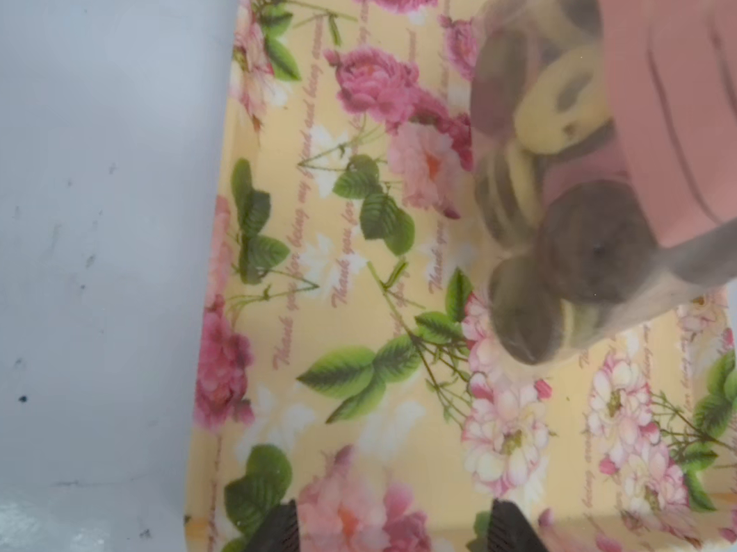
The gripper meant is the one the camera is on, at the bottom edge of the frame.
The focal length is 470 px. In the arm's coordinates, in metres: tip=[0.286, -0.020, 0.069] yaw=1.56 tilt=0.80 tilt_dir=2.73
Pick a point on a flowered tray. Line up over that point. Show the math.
Flowered tray: pixel (359, 411)
Going straight down, the gripper lands at: (334, 485)
Offset right in the picture ~ 0.008 m
Offset up in the picture ~ 0.020 m
Picture right, in the arm's axes = (cos(yaw), sin(yaw)) = (cos(1.56), sin(1.56)) = (0.011, 1.000)
Picture up, in the arm's axes = (-sin(yaw), cos(yaw)) = (-1.000, 0.011)
Move = offset right * picture right + offset up * picture up = 0.008 * (0.011, 1.000) + 0.020 * (-1.000, 0.011) = (-0.020, 0.008) m
New position = tip + move = (0.286, -0.020) + (-0.020, 0.008) = (0.266, -0.012) m
Distance to move = sqrt((-0.020)**2 + 0.008**2) = 0.022 m
Lined up already (within 0.02 m)? 0.022 >= 0.02, so no
